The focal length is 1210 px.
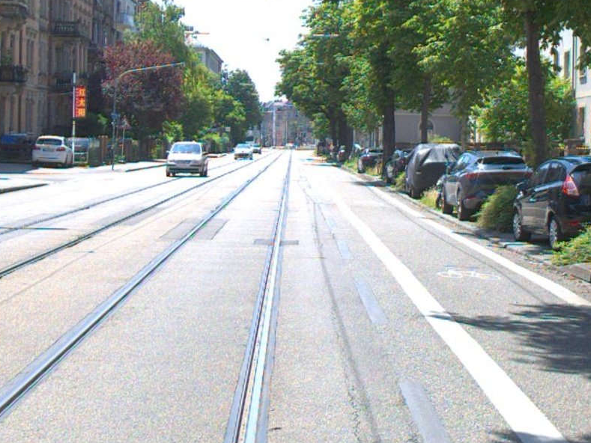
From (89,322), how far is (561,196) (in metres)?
10.7

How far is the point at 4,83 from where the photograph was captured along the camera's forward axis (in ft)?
231

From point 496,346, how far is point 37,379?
3.62 metres

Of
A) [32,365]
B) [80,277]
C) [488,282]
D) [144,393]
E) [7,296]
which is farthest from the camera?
[488,282]

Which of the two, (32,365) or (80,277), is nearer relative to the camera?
(32,365)

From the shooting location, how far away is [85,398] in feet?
23.6

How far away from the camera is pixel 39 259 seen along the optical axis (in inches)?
592

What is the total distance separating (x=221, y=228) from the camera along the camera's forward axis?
69.6 feet

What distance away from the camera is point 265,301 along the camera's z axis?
39.3ft

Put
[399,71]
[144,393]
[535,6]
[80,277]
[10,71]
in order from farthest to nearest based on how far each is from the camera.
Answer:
1. [10,71]
2. [399,71]
3. [535,6]
4. [80,277]
5. [144,393]

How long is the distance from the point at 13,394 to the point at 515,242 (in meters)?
14.6

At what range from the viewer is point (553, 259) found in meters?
17.0

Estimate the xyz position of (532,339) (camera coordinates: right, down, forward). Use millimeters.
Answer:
(1933, 912, 9917)

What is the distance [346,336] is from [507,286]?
4.65 meters

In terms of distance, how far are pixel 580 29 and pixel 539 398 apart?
48.7 feet

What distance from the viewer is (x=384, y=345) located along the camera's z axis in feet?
30.5

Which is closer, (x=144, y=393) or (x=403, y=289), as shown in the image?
(x=144, y=393)

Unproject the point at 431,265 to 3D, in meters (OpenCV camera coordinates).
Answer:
(1.80, 0.54, 16.04)

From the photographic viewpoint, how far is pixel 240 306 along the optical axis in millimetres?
11277

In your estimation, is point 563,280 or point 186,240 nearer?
point 563,280

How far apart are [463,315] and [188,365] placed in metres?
3.67

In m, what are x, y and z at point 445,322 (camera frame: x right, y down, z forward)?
(1.30, 0.84, 10.56)

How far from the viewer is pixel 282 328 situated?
1000cm
